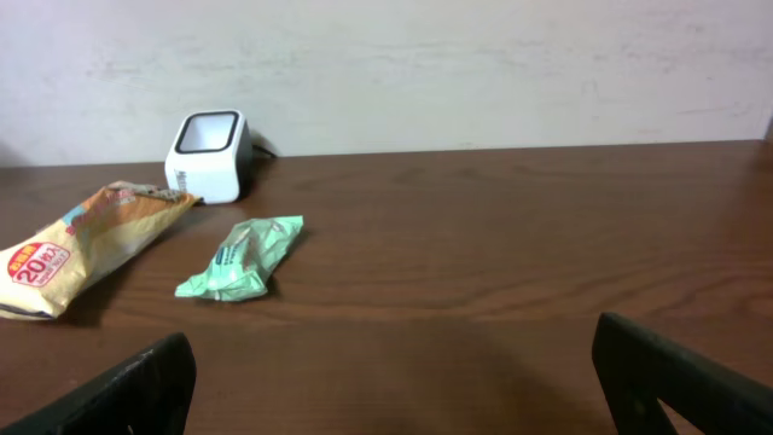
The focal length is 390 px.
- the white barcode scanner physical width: 10.3 centimeters
